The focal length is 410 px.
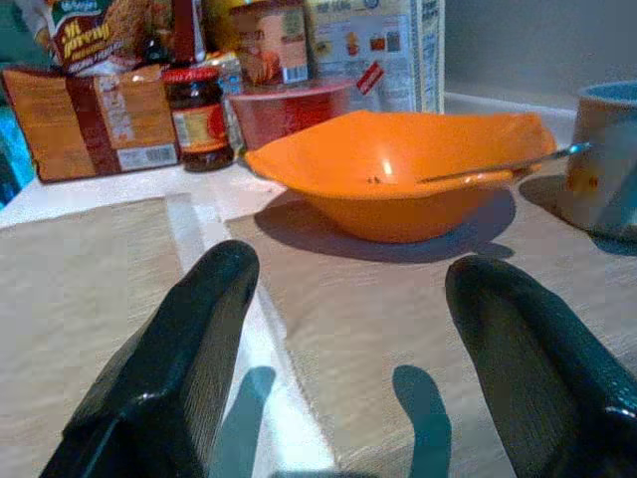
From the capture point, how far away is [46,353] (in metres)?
0.198

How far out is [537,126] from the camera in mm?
272

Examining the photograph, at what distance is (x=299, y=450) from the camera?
14.3 cm

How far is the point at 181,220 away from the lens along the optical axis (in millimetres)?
334

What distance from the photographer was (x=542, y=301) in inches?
2.89

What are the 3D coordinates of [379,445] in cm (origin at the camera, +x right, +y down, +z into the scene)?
(1.8, 7.4, 14.3)

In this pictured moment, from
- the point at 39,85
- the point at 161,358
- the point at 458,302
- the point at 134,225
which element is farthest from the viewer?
the point at 39,85

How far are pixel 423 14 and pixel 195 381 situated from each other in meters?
0.463

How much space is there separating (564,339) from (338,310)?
0.489ft

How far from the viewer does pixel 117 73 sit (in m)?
0.435

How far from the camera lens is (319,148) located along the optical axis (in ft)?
1.089

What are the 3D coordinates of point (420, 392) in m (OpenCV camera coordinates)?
(0.037, 0.062, 0.159)

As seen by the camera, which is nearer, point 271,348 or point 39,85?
point 271,348

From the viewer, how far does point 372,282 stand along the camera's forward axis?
0.750 ft

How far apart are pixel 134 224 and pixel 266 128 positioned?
5.72 inches

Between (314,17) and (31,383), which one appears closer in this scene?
(31,383)

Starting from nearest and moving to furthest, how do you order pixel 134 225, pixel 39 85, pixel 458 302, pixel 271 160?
pixel 458 302
pixel 271 160
pixel 134 225
pixel 39 85

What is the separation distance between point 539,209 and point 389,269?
133 millimetres

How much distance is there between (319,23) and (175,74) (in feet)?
0.563

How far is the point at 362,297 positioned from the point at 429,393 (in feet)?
0.226

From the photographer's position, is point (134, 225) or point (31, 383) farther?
point (134, 225)

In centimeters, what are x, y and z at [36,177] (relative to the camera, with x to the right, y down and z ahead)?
(-36.6, -7.4, 49.8)

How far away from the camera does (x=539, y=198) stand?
30.8 centimetres
